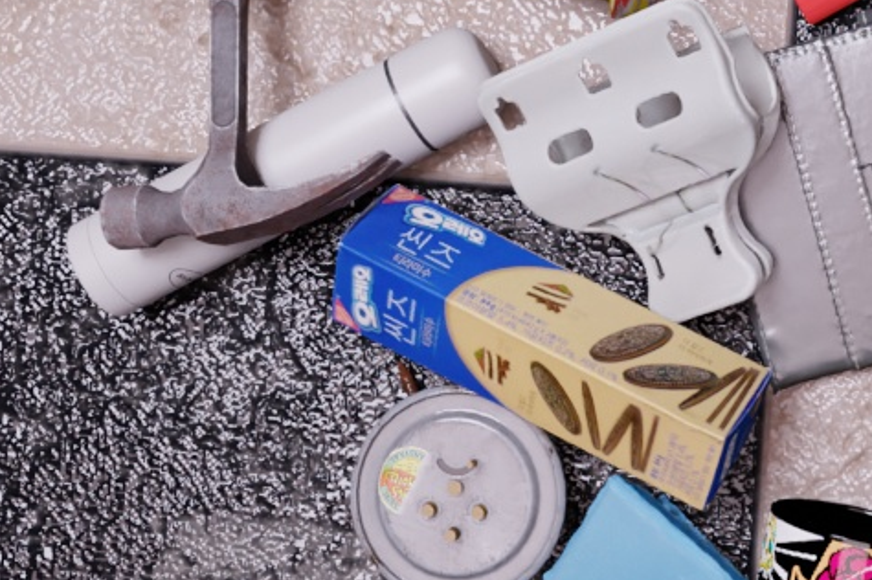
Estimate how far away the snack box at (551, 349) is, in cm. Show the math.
Opposite edges: (343, 236), (742, 443)
True span across the line of sight: about 21.0 cm
Span in pixels = sqrt((742 - 343)^2 + (443 - 236)^2) = 449 px
Focal length: about 1680 px
Distance = focal length * true span / span in pixels = 1680 * 21.0 / 449 = 78.6 cm
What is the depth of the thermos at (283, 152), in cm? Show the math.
Opposite edges: (76, 279), (493, 55)
True span across the line of sight: about 23.2 cm
Span in pixels = sqrt((493 - 76)^2 + (279 - 55)^2) = 473 px
Distance = focal length * true span / span in pixels = 1680 * 23.2 / 473 = 82.4 cm
